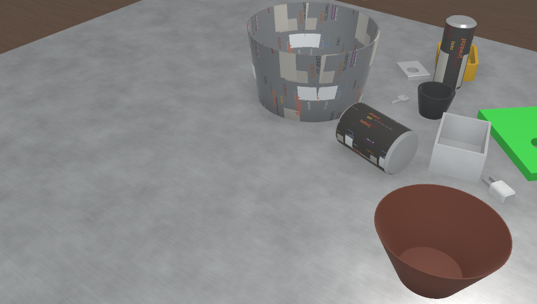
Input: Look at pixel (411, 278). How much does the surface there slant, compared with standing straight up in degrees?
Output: 25
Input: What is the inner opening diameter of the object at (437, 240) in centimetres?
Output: 14.8
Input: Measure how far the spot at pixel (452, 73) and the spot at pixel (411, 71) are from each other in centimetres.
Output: 10.5
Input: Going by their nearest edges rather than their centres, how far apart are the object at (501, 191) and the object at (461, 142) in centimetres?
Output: 0.4
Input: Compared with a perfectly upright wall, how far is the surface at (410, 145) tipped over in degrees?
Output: 0
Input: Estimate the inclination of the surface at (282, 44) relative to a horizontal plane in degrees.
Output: 82
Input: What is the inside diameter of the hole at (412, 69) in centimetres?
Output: 2.3
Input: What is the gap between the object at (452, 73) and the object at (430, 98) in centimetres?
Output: 5.5
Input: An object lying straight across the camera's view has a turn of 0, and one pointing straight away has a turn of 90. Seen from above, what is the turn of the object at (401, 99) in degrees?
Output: 33
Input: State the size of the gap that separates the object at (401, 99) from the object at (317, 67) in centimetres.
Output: 5.4
